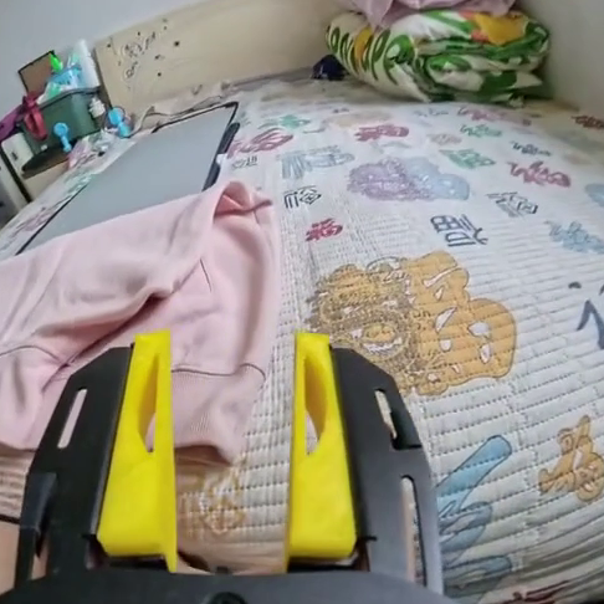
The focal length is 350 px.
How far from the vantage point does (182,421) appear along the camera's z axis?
0.271 m

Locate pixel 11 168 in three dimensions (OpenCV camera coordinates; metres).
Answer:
(-2.145, -1.118, 1.995)

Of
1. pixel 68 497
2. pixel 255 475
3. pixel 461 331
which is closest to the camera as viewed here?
pixel 68 497

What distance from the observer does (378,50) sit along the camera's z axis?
1.192 metres

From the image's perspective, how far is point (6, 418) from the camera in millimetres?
272

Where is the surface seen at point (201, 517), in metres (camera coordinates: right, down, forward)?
(-0.073, 0.170, 0.235)

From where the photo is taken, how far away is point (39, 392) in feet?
0.988

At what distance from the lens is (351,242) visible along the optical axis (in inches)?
19.24

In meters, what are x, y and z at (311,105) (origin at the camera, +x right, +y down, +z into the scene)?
(0.068, -0.821, 1.374)

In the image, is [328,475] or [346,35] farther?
[346,35]

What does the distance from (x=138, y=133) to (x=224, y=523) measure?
2218mm

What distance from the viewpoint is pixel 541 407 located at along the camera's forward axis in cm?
27.3

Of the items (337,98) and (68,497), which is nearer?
(68,497)

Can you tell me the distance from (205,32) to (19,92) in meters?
1.687

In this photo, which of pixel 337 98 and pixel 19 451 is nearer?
pixel 19 451

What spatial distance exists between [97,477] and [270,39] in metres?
2.824

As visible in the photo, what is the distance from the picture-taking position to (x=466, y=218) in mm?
522

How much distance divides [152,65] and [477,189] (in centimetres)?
256.8

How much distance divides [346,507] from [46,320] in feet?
1.518

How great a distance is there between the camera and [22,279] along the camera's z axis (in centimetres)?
48.2

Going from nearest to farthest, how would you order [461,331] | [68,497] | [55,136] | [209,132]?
[68,497] < [461,331] < [209,132] < [55,136]

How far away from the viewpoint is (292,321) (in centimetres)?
39.2

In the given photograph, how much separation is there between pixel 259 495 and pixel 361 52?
1739 millimetres
